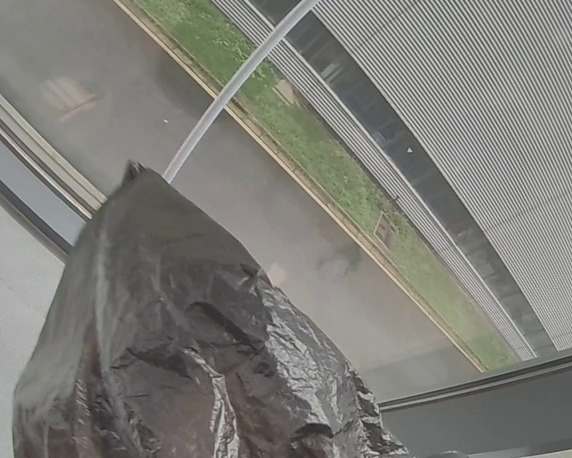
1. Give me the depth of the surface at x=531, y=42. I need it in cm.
28.6 cm.
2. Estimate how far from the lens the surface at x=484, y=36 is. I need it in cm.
30.5 cm.
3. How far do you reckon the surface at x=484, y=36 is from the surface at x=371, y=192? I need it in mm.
243 mm.
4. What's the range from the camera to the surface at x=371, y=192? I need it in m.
0.471 m.
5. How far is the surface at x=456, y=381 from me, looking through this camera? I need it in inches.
25.3 in.
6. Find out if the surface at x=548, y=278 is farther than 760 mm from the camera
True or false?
False.
